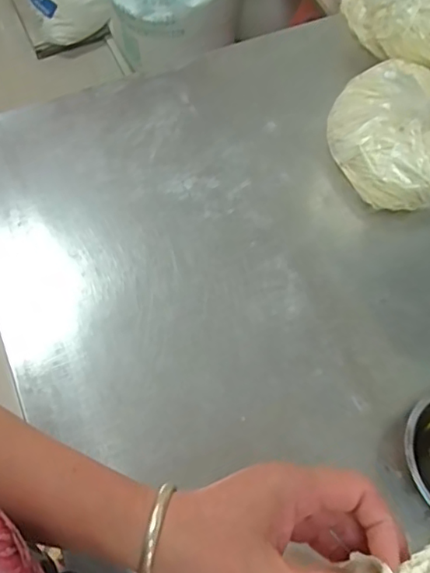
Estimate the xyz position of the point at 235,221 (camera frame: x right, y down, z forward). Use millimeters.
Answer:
(23, -79, 703)

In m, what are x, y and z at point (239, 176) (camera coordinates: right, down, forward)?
(0.029, -0.140, 0.733)

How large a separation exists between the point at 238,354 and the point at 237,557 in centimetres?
36.5

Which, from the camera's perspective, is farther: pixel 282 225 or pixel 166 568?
pixel 282 225

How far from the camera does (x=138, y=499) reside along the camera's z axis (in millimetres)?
291

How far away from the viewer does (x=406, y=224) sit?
72.4 centimetres

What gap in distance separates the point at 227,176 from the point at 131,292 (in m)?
0.201

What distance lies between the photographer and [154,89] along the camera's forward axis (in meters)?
0.790

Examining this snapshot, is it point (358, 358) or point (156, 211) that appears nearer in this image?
point (358, 358)

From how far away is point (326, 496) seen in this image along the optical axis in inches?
11.41

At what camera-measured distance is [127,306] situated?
25.36 inches

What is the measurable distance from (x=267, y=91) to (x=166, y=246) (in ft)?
0.949

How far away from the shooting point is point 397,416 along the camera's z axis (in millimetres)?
610

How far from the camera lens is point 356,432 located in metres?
0.596

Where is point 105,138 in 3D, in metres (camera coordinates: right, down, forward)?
(-0.150, -0.200, 0.756)

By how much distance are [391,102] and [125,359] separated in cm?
44.2

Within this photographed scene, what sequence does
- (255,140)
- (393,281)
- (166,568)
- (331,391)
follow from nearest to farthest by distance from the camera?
(166,568), (331,391), (393,281), (255,140)

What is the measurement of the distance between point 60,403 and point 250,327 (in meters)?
0.226

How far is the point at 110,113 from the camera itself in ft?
2.528

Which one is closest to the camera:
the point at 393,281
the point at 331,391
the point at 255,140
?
the point at 331,391

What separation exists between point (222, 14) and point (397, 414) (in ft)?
3.986

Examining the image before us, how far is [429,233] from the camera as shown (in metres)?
0.715

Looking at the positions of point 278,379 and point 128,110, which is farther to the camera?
point 128,110
